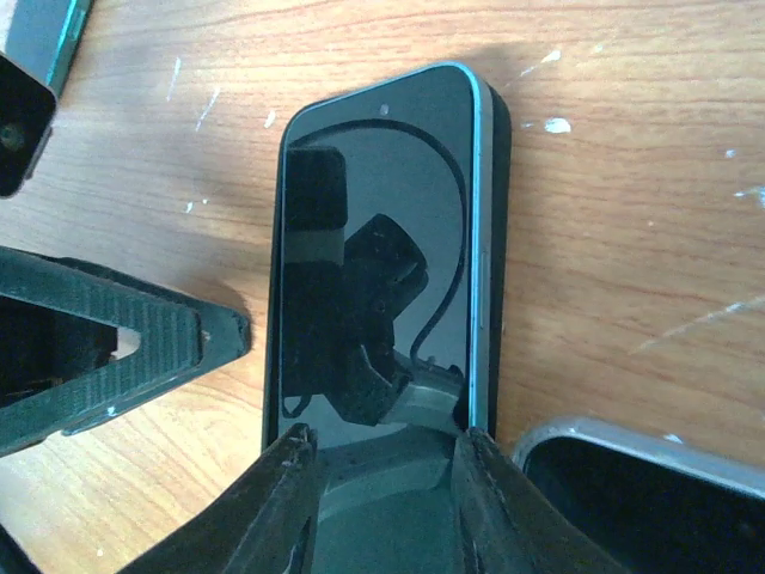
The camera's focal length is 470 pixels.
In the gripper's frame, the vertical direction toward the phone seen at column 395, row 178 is up.
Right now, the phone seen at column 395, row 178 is 6.6 cm from the gripper tips.
